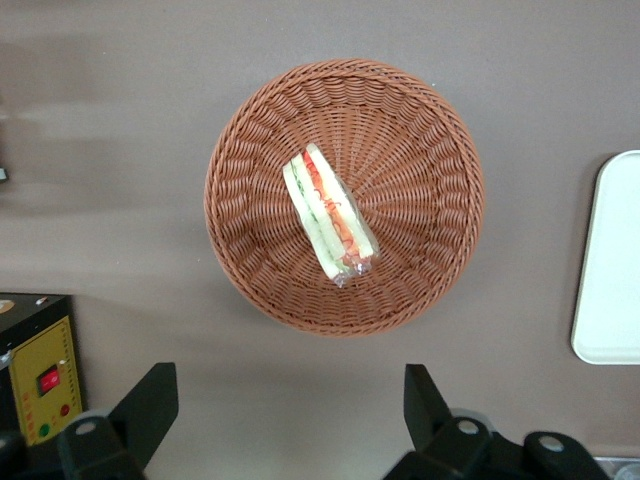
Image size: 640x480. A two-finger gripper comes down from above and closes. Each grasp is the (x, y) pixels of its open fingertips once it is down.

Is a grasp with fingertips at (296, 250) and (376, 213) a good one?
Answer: Yes

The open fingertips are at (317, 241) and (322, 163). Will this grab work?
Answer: No

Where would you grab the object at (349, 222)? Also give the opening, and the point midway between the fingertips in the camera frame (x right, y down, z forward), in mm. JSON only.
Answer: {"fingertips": [[306, 245], [362, 211]], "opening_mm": 62, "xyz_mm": [11, -16, 368]}

